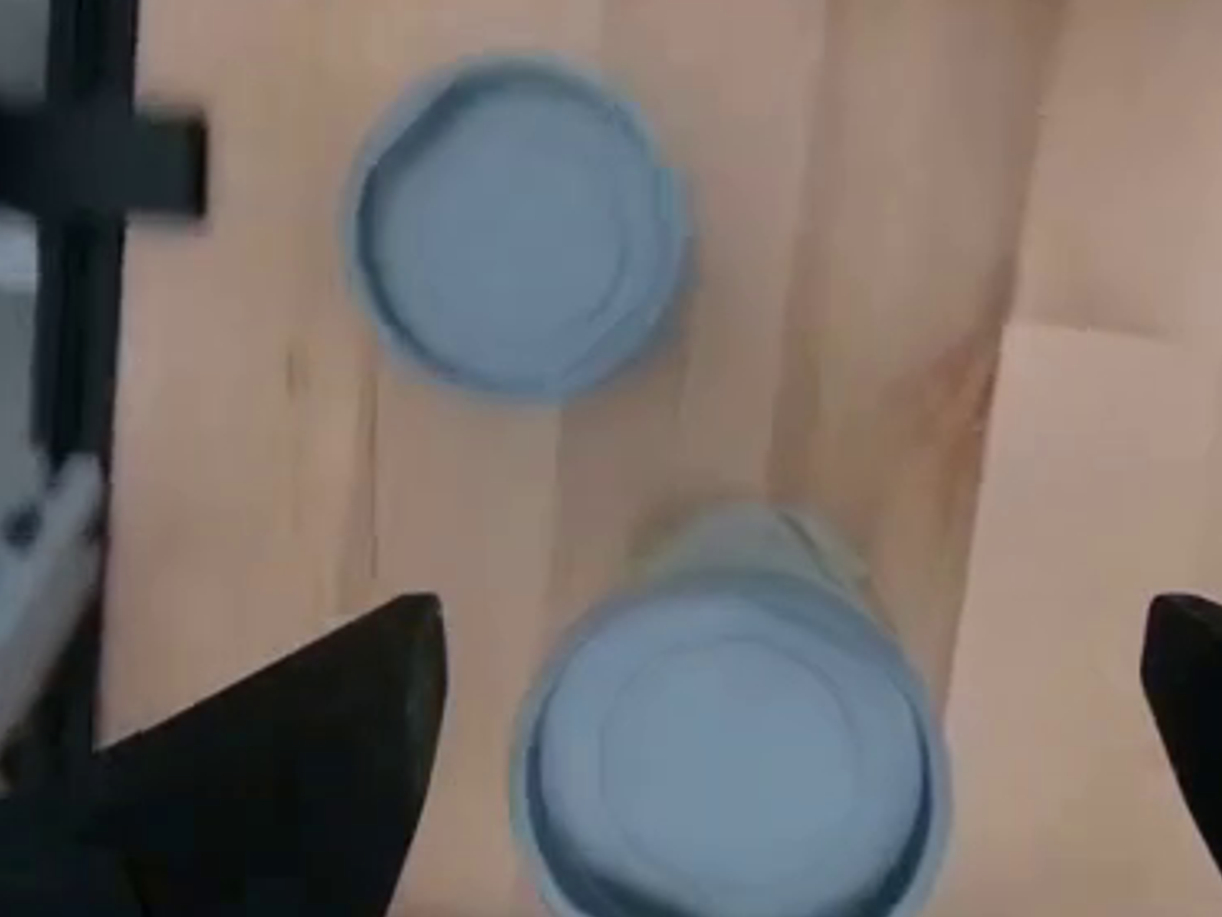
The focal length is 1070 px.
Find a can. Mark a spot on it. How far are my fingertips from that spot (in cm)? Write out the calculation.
Where the fingertips would meet: at (819, 633), depth ≈ 10.9 cm
Can: at (734, 774), depth ≈ 15.8 cm
Ahead = object depth - fingertip depth = 15.8 - 10.9 = 4.9 cm
Right of the fingertips ≈ -0.8 cm
Down from the fingertips ≈ 2.9 cm
Total distance = √(ahead² + right² + down²) = √(4.9² + (-0.8)² + 2.9²) = 5.7 cm
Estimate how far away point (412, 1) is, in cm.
22.4
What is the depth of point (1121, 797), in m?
0.23
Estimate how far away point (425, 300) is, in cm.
20.5
